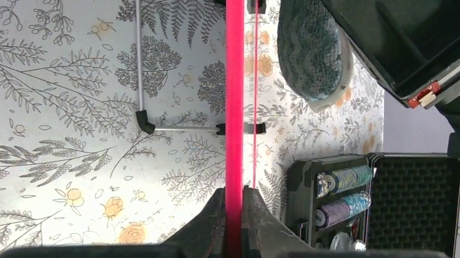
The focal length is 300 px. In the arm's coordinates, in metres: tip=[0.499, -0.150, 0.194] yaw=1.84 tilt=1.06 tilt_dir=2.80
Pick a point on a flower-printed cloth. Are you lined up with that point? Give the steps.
Flower-printed cloth: pixel (65, 179)
Where the gripper would land if lowered vertically: (102, 167)
Offset right in the picture ≈ -0.031 m
Offset up in the picture ≈ -0.008 m
Picture right, in the arm's axes = (cos(yaw), sin(yaw)) = (cos(1.84), sin(1.84)) = (-0.266, 0.964)
Picture up, in the arm's axes = (-sin(yaw), cos(yaw)) = (-0.964, -0.266)
Move = offset right · picture right + offset up · picture up = -0.031 · (-0.266, 0.964) + (-0.008) · (-0.964, -0.266) = (0.016, -0.028) m
Target = tip + move = (0.499, -0.150) + (0.016, -0.028) = (0.515, -0.178) m
Length of the move = √(0.016² + (-0.028)²) = 0.032 m
Lined up (within 0.02 m)? 0.032 ≥ 0.02, so no
